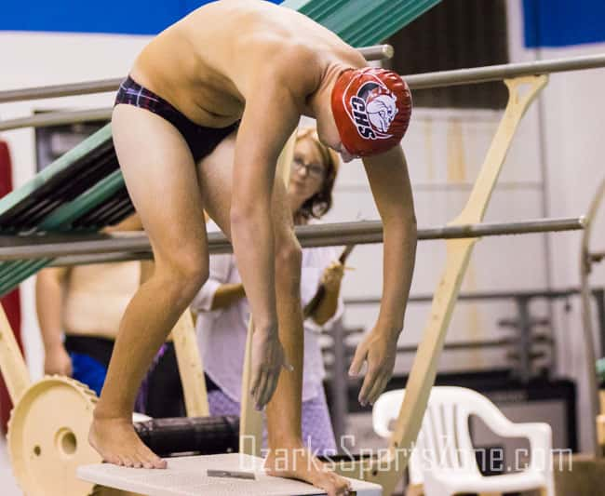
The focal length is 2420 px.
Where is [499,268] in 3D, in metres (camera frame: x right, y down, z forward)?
(1.47, 0.15, 18.02)

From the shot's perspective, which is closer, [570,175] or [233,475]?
[233,475]

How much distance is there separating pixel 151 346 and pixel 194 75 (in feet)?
2.08

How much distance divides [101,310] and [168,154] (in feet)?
10.5

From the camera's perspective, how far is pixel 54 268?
852 cm

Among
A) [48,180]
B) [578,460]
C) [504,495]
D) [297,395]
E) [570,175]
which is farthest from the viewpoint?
[570,175]

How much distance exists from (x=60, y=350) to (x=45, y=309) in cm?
18

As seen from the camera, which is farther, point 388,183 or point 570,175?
point 570,175

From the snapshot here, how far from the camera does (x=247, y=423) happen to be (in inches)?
237

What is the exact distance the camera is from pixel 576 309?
17.7 metres

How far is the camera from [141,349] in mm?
5230

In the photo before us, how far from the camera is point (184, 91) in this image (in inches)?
201

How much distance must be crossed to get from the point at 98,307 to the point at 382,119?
3927mm

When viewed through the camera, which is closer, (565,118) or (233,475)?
(233,475)

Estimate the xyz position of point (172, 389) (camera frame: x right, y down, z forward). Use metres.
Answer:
(-0.43, 0.47, 8.09)

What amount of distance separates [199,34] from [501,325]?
12997 mm

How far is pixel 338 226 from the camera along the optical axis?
19.4 feet

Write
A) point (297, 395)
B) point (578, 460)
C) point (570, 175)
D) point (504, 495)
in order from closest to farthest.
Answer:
point (297, 395)
point (578, 460)
point (504, 495)
point (570, 175)

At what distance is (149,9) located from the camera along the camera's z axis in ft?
38.4

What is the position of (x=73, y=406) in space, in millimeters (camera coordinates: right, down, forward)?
(-586, 404, 6176)

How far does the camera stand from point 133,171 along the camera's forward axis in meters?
5.17

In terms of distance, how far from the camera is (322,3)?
6031 millimetres

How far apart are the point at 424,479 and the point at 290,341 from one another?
3953mm
